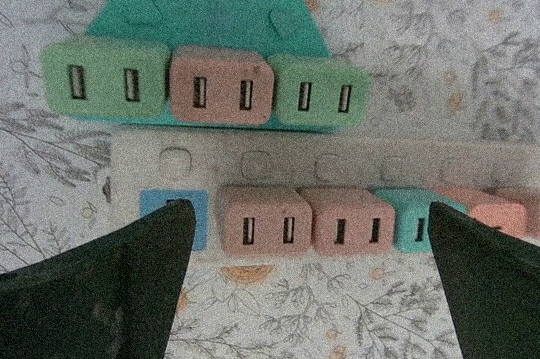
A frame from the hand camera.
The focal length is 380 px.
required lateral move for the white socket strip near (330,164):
right
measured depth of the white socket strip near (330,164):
219 mm
